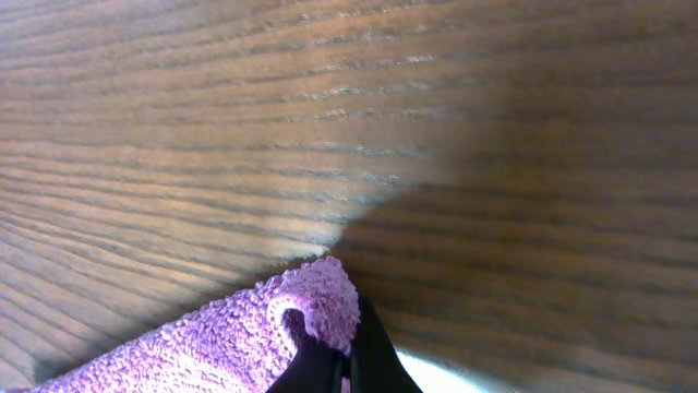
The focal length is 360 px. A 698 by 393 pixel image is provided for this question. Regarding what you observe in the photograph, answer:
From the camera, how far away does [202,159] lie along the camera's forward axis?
116mm

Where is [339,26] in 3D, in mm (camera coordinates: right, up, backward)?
(-2, 43, -91)

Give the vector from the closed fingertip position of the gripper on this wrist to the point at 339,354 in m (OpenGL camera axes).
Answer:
(-0.001, 0.006, 0.030)

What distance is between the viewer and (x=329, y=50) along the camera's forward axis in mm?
93

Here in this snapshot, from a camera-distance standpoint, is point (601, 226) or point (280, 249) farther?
point (280, 249)

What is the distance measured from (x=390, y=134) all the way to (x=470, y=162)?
0.80 inches

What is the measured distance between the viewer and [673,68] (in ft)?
0.213

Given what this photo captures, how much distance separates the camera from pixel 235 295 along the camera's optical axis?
0.117 m

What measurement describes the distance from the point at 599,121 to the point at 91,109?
0.167m

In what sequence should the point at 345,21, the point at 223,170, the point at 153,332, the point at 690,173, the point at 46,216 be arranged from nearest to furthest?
the point at 690,173
the point at 345,21
the point at 223,170
the point at 153,332
the point at 46,216

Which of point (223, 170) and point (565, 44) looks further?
point (223, 170)

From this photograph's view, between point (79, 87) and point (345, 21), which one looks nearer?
point (345, 21)

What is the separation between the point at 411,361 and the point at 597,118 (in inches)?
2.86

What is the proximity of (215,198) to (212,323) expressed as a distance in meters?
0.042

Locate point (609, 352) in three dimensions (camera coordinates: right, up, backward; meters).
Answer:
(0.056, -0.034, -0.075)

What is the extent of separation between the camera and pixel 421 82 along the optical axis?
8.4 cm

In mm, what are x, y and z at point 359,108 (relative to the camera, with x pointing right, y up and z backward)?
(3, 22, -91)

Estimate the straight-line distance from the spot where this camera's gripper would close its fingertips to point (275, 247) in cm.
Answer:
3.2

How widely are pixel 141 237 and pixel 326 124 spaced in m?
0.090

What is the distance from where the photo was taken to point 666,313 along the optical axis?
2.76 inches

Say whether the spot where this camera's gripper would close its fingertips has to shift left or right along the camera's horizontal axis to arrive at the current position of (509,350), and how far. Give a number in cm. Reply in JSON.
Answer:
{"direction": "right", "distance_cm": 3.9}

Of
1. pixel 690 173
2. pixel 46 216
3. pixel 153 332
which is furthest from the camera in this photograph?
pixel 46 216

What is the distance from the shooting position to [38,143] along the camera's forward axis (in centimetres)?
15.6

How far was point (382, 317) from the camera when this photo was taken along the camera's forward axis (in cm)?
9.7

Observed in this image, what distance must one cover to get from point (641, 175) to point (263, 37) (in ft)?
0.318

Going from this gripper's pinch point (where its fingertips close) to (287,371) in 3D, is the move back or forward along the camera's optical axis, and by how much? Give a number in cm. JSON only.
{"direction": "back", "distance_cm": 3.7}

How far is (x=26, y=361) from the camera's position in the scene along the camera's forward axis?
0.187 m
